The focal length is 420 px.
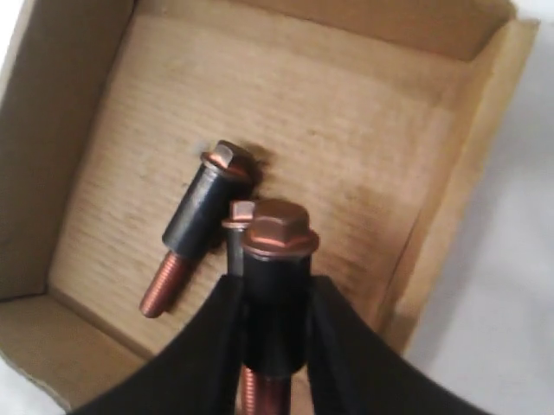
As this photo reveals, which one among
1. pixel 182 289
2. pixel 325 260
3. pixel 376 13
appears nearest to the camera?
pixel 376 13

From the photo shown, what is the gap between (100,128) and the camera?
19.1cm

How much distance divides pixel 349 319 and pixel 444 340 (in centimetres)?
6.2

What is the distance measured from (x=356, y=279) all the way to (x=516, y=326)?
49 millimetres

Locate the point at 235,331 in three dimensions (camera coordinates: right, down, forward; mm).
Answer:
(-9, 32, 95)

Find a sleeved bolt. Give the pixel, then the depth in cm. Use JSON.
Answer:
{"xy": [275, 251], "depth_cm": 9.8}

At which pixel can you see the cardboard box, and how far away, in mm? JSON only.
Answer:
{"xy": [78, 130], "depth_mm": 186}

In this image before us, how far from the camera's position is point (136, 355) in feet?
0.578

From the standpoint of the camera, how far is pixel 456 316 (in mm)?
135

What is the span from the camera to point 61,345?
169mm

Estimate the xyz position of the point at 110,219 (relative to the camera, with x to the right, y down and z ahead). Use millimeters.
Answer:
(-74, 13, 187)

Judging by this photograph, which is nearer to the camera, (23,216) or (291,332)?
(291,332)

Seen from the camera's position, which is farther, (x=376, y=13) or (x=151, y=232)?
(x=151, y=232)

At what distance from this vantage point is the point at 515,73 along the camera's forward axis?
3.95 inches

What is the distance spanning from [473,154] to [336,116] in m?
0.059

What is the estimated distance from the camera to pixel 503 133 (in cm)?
13.3

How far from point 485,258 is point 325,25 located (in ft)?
0.314

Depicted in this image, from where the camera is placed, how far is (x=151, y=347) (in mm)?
177

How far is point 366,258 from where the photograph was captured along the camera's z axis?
0.144 meters
